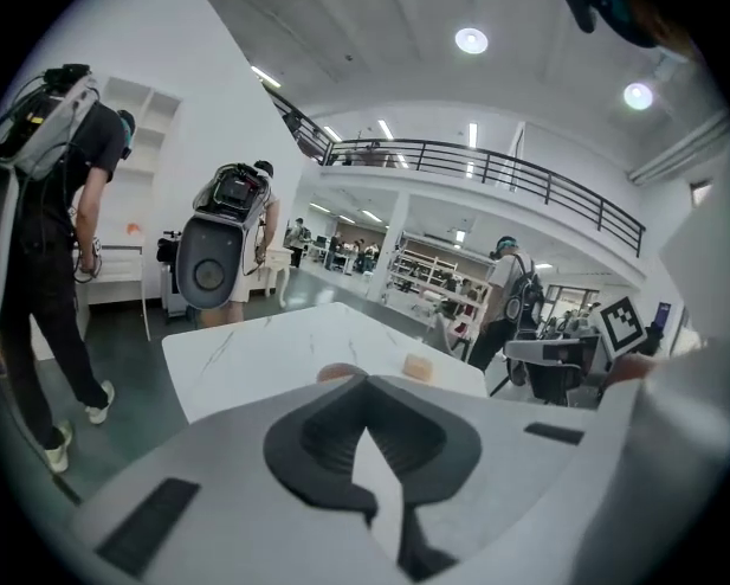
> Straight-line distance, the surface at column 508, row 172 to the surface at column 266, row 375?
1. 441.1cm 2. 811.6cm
1
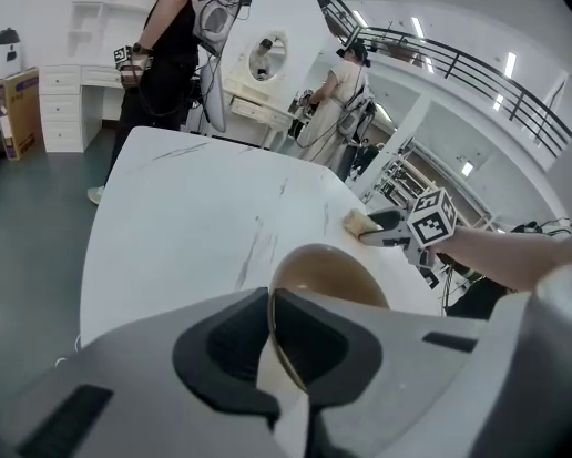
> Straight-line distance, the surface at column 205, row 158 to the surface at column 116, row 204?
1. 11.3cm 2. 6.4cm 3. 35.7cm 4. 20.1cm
4
